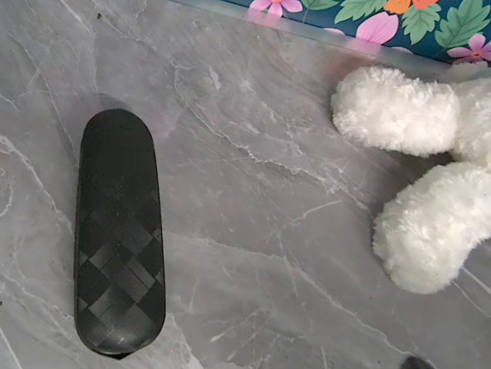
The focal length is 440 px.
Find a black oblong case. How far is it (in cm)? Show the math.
Position in the image: (121, 298)
Edge pixels: (75, 234), (161, 232)
Size in pixels = sqrt((161 - 75)^2 + (234 - 232)^2) = 86 px
True size ≈ 5.9 cm
Depth = focal length * true size / size in pixels = 440 * 5.9 / 86 = 30.2 cm
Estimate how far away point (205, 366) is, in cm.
30.9
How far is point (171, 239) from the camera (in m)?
0.34
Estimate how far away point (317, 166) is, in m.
0.40
